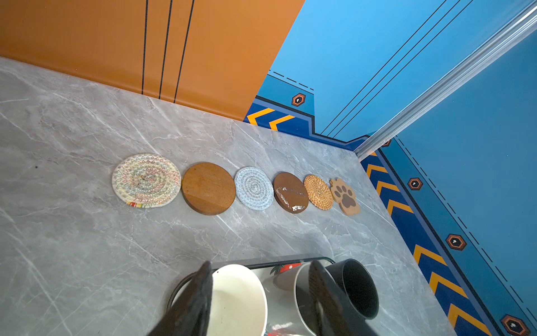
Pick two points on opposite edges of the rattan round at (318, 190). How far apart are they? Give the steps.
True size ≈ 10.6 cm
Edge pixels: (312, 174), (325, 210)
Size in pixels = √((325 − 312)² + (210 − 174)²) = 38 px
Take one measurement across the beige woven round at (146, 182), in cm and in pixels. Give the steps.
True size ≈ 10.1 cm
Edge pixels: (143, 153), (149, 208)
Size in pixels = √((149 − 143)² + (208 − 153)²) = 55 px
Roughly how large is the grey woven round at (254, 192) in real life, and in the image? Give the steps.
True size ≈ 10.7 cm
Edge pixels: (250, 166), (257, 210)
Size in pixels = √((257 − 250)² + (210 − 166)²) = 45 px
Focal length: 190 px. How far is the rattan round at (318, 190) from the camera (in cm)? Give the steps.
Distance from the camera = focal length × true size / size in pixels = 190 × 10.6 / 38 = 53.0 cm
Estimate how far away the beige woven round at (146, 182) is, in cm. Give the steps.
Distance from the camera = focal length × true size / size in pixels = 190 × 10.1 / 55 = 34.9 cm
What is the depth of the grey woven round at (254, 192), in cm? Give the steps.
Distance from the camera = focal length × true size / size in pixels = 190 × 10.7 / 45 = 45.2 cm
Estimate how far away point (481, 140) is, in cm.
57.2
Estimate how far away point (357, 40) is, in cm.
47.9
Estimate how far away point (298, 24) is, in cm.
42.2
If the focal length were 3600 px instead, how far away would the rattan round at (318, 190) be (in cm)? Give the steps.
Distance from the camera = focal length × true size / size in pixels = 3600 × 10.6 / 38 = 1004.2 cm
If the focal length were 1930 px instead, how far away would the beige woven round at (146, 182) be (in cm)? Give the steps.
Distance from the camera = focal length × true size / size in pixels = 1930 × 10.1 / 55 = 354.4 cm
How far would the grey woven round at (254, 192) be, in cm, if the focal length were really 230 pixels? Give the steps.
Distance from the camera = focal length × true size / size in pixels = 230 × 10.7 / 45 = 54.7 cm
